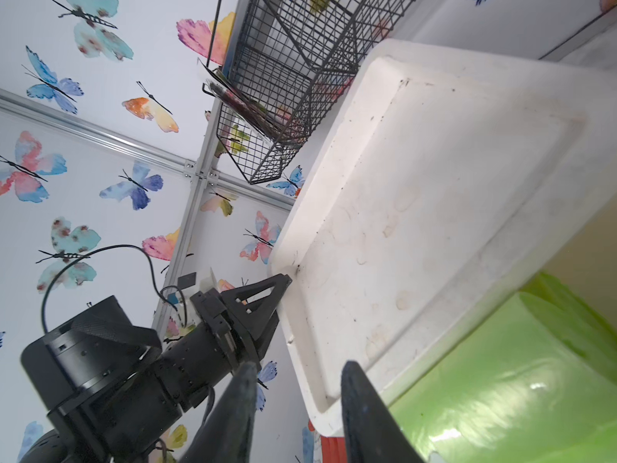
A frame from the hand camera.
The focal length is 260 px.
Q: how far is it the spot at pixel (520,381) to the spot at pixel (529,139)
Measure in centimeters. Digits only.
A: 11.1
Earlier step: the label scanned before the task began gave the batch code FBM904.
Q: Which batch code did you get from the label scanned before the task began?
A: The batch code from the label was FBM904.
Q: Give the 3D distance separating the spot at pixel (113,130) and the spot at pixel (581,375). Measure in centimeters. Digits only.
A: 79.0
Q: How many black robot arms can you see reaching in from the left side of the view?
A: One robot arm
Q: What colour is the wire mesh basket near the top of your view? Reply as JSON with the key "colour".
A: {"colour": "black"}
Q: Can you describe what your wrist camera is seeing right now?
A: A shallow white tray appears at a tilt, with a black robot arm's gripper at its edge and shiny green plastic-like material beside it. A black wire mesh basket sits near the top, and the white panels behind are covered with colourful butterflies and joined by metal framing. Two dark gripper fingertips show at the bottom of the view.
